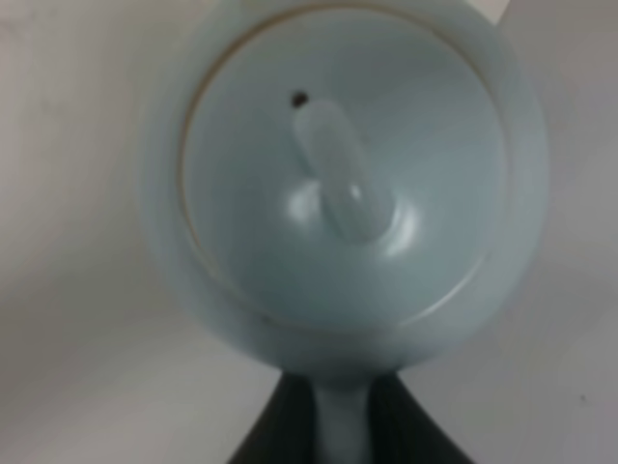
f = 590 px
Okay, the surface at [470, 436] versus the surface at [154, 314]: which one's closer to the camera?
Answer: The surface at [154, 314].
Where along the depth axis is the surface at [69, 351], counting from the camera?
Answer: Around 21.4 centimetres.
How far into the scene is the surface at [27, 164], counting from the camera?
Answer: Around 16.5 centimetres.
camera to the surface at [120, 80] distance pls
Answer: Around 16.8 centimetres.
